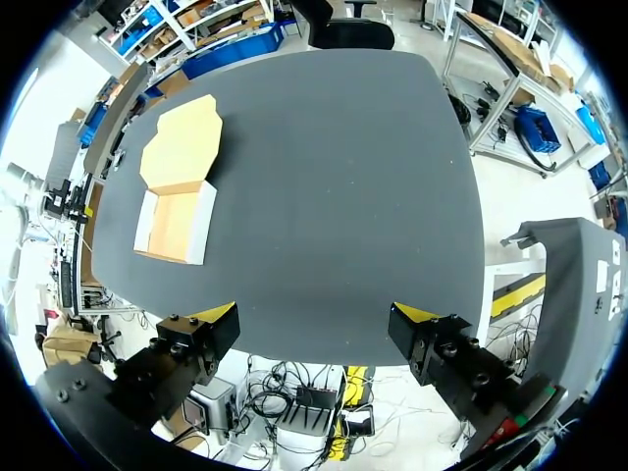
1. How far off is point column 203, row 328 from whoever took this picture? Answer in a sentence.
The camera is 74 millimetres from point column 203, row 328.
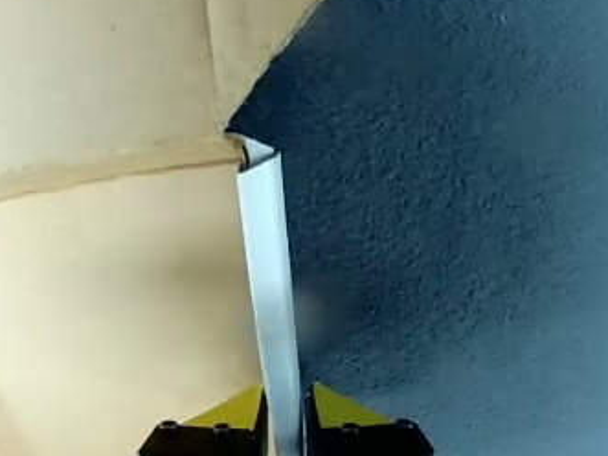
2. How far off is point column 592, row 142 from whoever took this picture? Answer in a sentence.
The camera is 91 millimetres from point column 592, row 142.
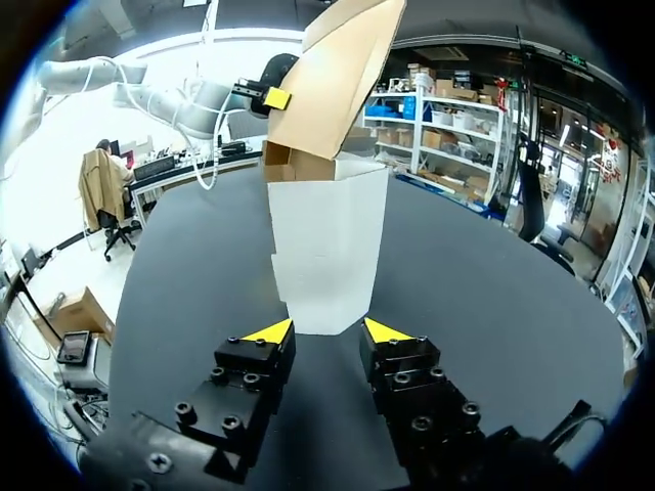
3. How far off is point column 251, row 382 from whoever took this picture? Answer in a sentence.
The camera is 61 millimetres from point column 251, row 382.
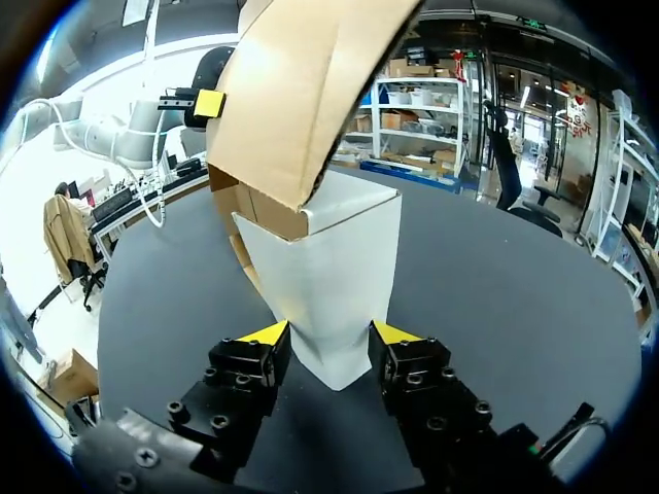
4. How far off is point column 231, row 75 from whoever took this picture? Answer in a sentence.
The camera is 120 millimetres from point column 231, row 75.
